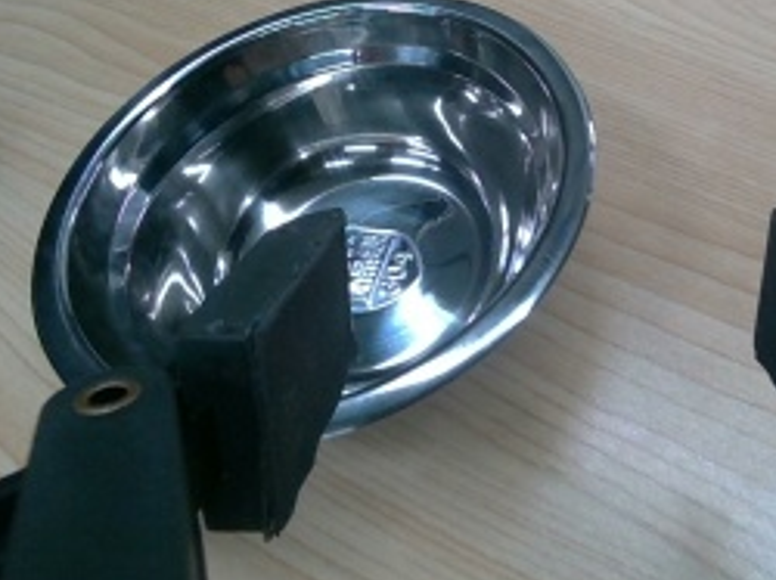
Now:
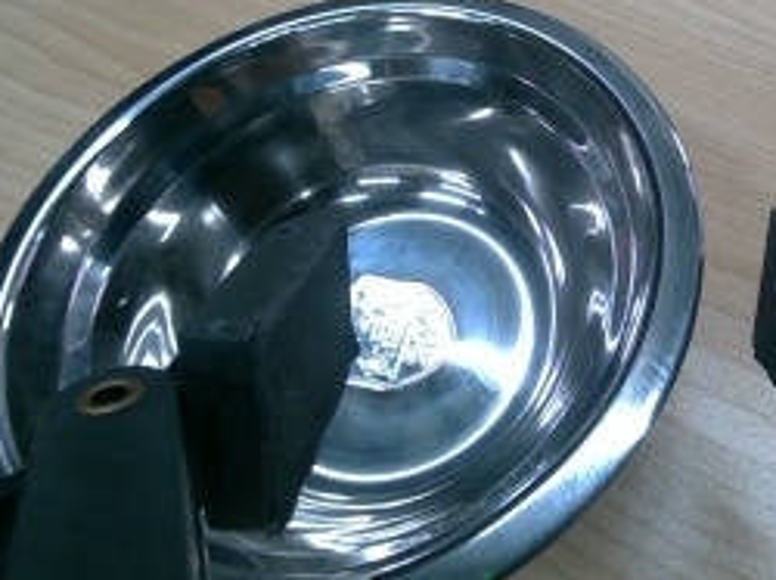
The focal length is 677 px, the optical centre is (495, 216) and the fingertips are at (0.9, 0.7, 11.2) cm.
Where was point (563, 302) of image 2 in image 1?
[503, 243]
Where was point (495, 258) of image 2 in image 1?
[453, 210]
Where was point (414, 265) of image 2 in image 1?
[388, 215]
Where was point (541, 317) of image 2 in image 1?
[485, 255]
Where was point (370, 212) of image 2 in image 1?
[355, 175]
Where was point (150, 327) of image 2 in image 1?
[174, 277]
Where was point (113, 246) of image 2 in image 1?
[142, 199]
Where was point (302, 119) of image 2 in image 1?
[297, 97]
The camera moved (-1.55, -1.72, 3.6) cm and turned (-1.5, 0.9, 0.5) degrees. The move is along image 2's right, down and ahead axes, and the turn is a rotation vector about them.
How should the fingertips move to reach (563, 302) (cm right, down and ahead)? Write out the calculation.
Same point in image 1: (503, 243)
Lens distortion: small
With the camera's turn undone = (503, 243) rotated by (1.5, -0.9, -0.5) degrees = (493, 225)
Shift in y = 225 - 302 = -77 px
Pixels from centre = 225 - 216 = 9 px
Depth = (focal length × move down - pixels from centre × move ahead) / shift = (677 × (-1.72) - 9 × 3.6) / (-77) = (-1164.44 - 32.4) / (-77) = -1196.84 / (-77) = 15.5 cm
Right of the camera = (x - centre x) × depth / focal length = (563 - 495) × 15.5 / 677 = 1.6 cm
Down from the camera = (y - centre y) × depth / focal length = (302 - 216) × 15.5 / 677 = 2.0 cm
Offset = (right, down, depth) - fingertips = (1.6, 2.0, 15.5) - (0.9, 0.7, 11.2) = (0.7, 1.3, 4.3) cm
Would closing now pinch that exact spot? no
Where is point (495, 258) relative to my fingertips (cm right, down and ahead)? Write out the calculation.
Same point in image 1: (453, 210)
Lens distortion: small
With the camera's turn undone = (453, 210) rotated by (1.5, -0.9, -0.5) degrees = (442, 193)
Shift in y = 193 - 258 = -65 px
Pixels from centre = 193 - 216 = -23 px
Depth = (focal length × move down - pixels from centre × move ahead) / shift = (677 × (-1.72) - (-23) × 3.6) / (-65) = (-1164.44 - (-82.8)) / (-65) = -1081.64 / (-65) = 16.6 cm
Right of the camera = (x - centre x) × depth / focal length = (495 - 495) × 16.6 / 677 = 0.0 cm
Down from the camera = (y - centre y) × depth / focal length = (258 - 216) × 16.6 / 677 = 1.0 cm
Offset = (right, down, depth) - fingertips = (0.0, 1.0, 16.6) - (0.9, 0.7, 11.2) = (-0.9, 0.3, 5.4) cm
Would closing now pinch that exact spot? no
